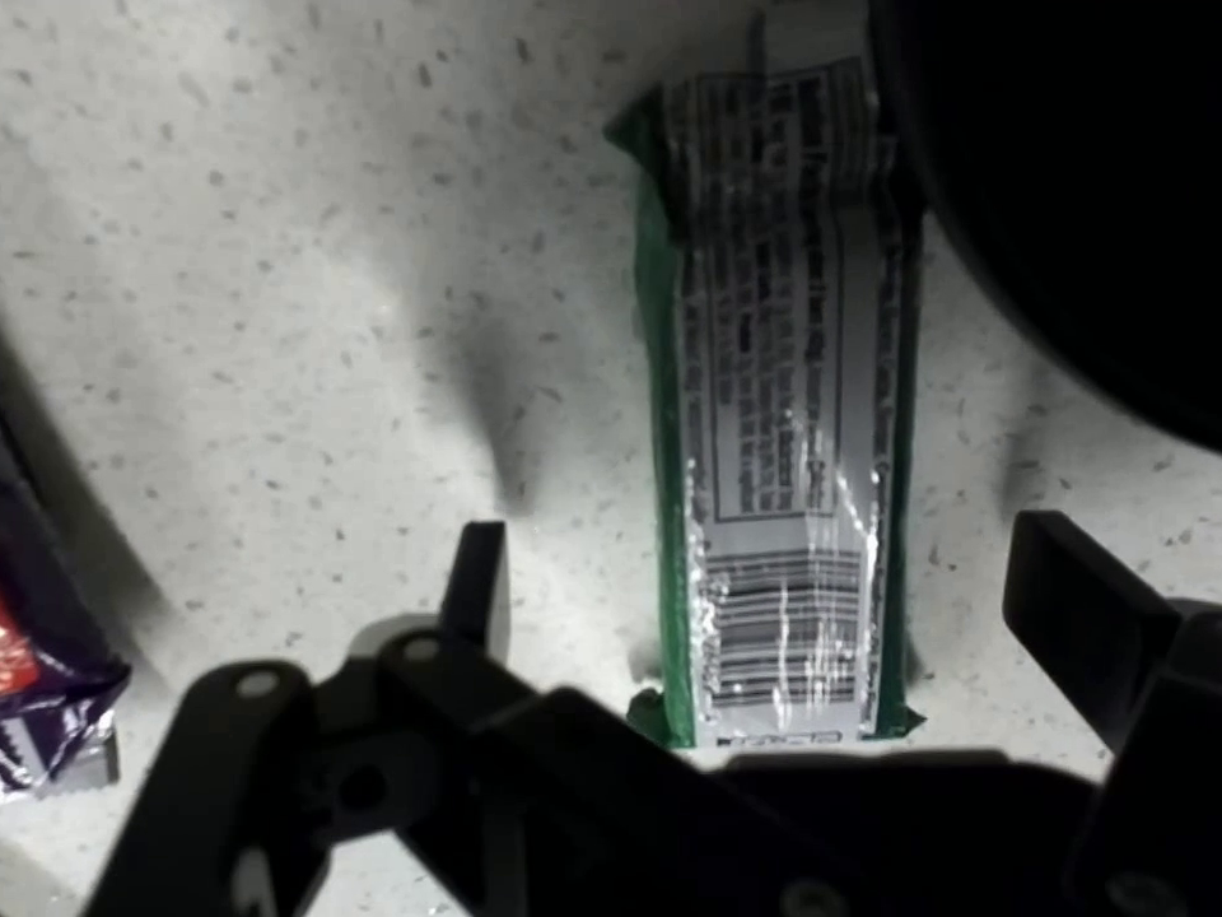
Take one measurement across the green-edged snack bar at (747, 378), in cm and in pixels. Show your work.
True size ≈ 3.9 cm
Opposite edges: (652, 389), (915, 361)
Size in the image = √((915 − 652)² + (389 − 361)²) = 264 px
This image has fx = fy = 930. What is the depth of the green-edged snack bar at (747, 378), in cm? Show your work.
Distance = focal length × true size ÷ size in the image = 930 × 3.9 ÷ 264 = 13.7 cm
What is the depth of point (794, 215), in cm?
13.0
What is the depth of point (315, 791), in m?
0.10
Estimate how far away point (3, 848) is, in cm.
21.6
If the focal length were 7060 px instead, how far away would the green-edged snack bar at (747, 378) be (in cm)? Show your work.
Distance = focal length × true size ÷ size in the image = 7060 × 3.9 ÷ 264 = 104.3 cm
